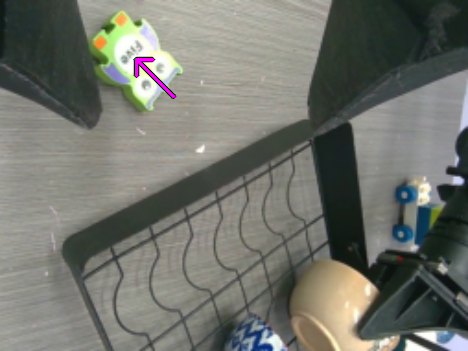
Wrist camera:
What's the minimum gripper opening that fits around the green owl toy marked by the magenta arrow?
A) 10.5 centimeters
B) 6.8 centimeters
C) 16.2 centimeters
B

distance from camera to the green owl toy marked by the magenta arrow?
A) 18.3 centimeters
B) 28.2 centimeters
B

